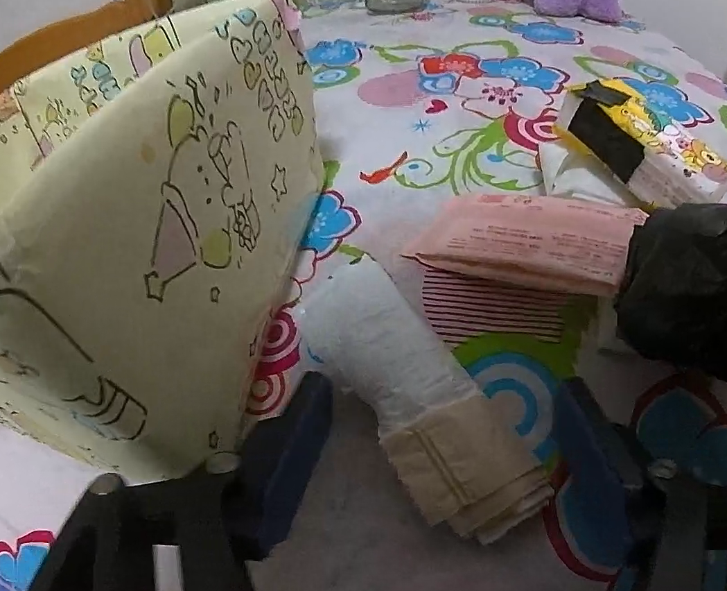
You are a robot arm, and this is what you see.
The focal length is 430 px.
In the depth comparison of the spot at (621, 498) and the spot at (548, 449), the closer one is the spot at (621, 498).
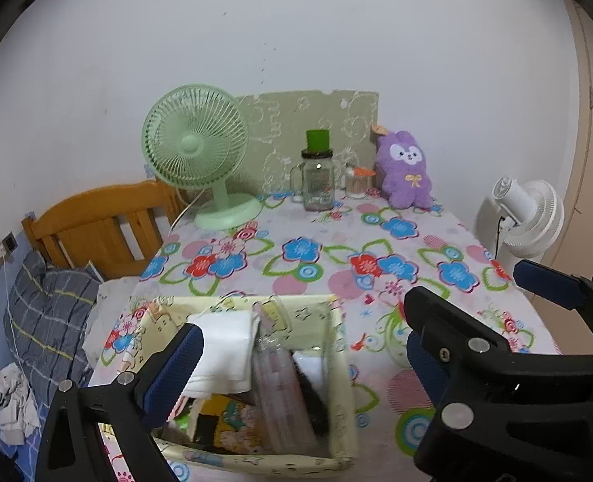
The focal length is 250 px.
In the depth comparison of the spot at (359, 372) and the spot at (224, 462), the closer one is the spot at (224, 462).
